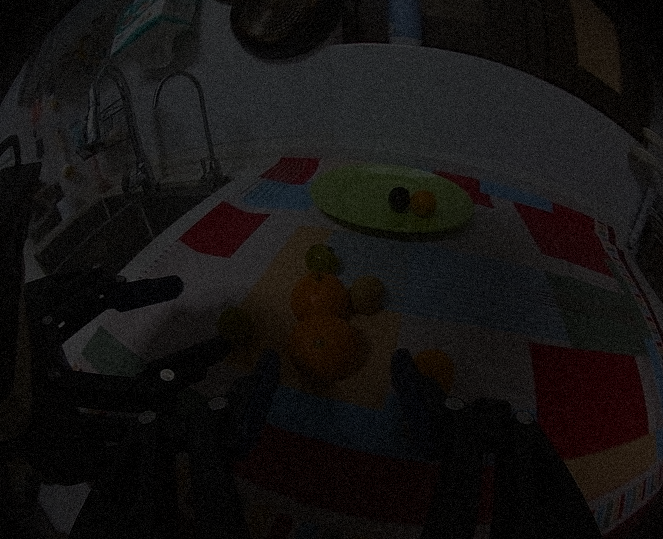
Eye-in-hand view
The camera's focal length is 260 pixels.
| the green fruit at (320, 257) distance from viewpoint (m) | 0.208 |
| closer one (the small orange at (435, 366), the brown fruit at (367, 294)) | small orange |
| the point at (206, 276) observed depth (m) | 0.228 |
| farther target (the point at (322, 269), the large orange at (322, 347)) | point at (322, 269) |
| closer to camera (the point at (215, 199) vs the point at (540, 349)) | point at (540, 349) |
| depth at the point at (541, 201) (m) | 0.330 |
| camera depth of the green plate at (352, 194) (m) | 0.335 |
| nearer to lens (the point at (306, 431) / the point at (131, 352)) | point at (306, 431) |
